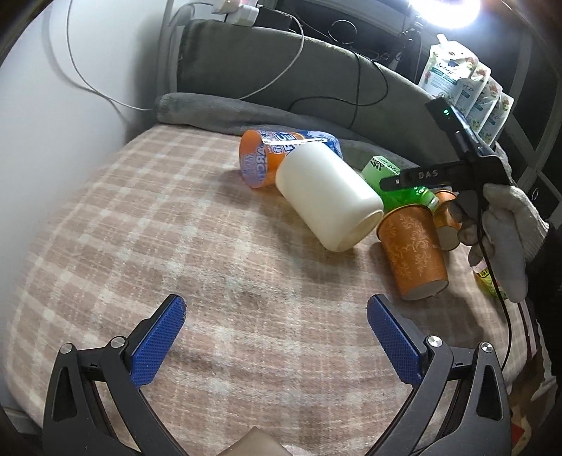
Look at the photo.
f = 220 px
<question>Give me the depth of the white cup located at (328, 196). (in m) Answer in a sentence.</question>
<answer>The scene depth at the white cup located at (328, 196) is 0.177 m.</answer>
<question>Figure out whether the orange patterned cup located at (413, 249) or the spot at (126, 164) is nearer the camera. Answer in a sentence.</question>
<answer>Depth-wise, of the spot at (126, 164) and the orange patterned cup located at (413, 249), the nearer is the orange patterned cup located at (413, 249).</answer>
<question>What distance is the checked cloth located at (176, 246) from the camera at? (in m) Answer in a sentence.</question>
<answer>The scene depth at the checked cloth located at (176, 246) is 0.166 m.</answer>
